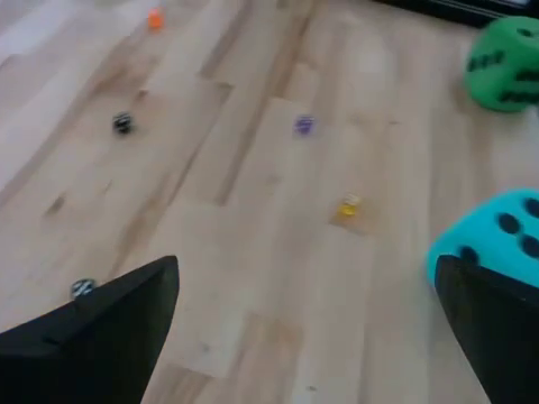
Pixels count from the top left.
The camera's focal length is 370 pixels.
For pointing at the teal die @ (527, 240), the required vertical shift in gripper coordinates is down.
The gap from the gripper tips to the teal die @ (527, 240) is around 19.2 cm.
